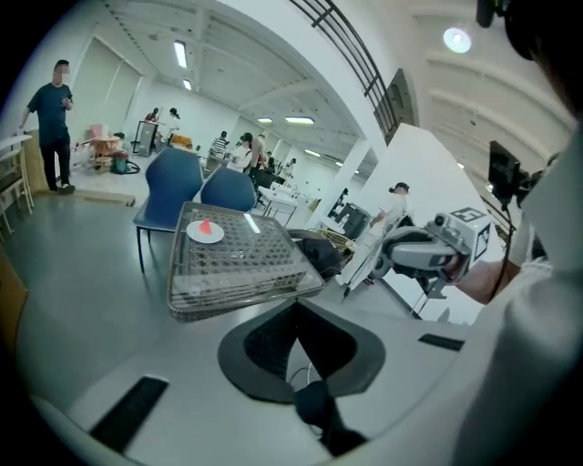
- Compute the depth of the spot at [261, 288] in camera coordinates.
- 45.2 cm
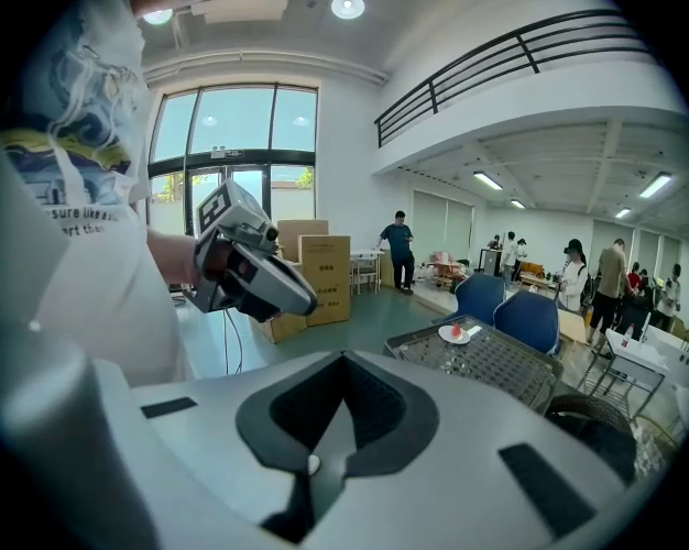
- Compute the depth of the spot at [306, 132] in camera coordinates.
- 276.2 cm
